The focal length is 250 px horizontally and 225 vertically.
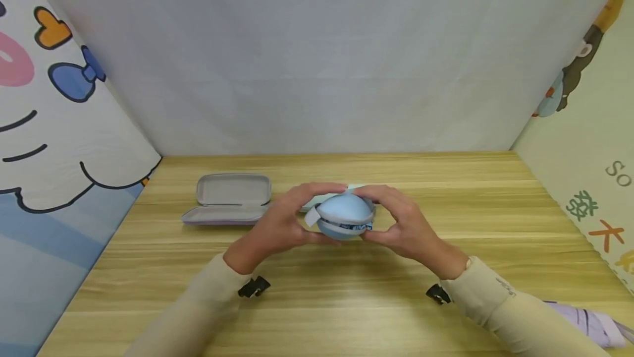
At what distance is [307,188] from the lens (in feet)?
1.121

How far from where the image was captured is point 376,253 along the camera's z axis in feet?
1.629

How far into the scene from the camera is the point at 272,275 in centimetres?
47.9

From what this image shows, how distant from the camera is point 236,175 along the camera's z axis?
62.5 cm

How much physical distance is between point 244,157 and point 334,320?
1.656 ft

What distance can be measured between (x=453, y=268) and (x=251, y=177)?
47.2 cm

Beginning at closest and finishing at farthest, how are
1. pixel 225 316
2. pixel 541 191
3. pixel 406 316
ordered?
pixel 225 316, pixel 406 316, pixel 541 191

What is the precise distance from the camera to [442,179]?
2.179 feet

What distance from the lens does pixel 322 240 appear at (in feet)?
1.180

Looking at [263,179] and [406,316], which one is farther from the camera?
[263,179]

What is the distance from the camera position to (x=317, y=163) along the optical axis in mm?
708

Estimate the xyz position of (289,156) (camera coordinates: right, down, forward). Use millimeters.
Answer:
(-91, -73, 722)

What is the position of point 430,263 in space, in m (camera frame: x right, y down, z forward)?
(0.152, 0.130, 0.351)

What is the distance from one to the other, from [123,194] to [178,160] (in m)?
0.167

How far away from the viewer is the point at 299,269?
1.589 feet

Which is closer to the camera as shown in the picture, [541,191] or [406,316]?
[406,316]

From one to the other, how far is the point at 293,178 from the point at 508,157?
23.46 inches

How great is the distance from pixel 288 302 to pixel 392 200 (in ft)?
0.914

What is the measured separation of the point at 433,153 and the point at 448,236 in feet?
0.946

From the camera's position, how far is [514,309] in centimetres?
31.0

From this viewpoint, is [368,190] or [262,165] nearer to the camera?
[368,190]

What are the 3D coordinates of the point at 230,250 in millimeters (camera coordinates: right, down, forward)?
(-128, 111, 355)

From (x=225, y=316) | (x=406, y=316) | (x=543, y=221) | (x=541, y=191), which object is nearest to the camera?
(x=225, y=316)
